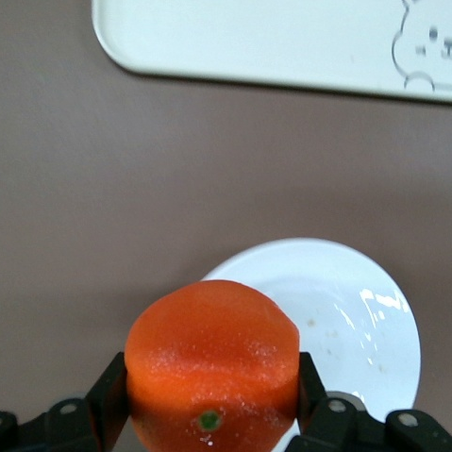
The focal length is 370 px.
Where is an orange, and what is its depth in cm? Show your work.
Position in the image: (211, 358)
Edge pixels: (125, 366), (298, 366)
Span in the image = 298 - 125 = 173 px
Actual span ≈ 6.5 cm
Depth = focal length × actual span / span in the image = 370 × 6.5 / 173 = 13.9 cm
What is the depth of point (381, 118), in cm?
33.1
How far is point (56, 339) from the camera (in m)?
0.290
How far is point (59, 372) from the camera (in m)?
0.292
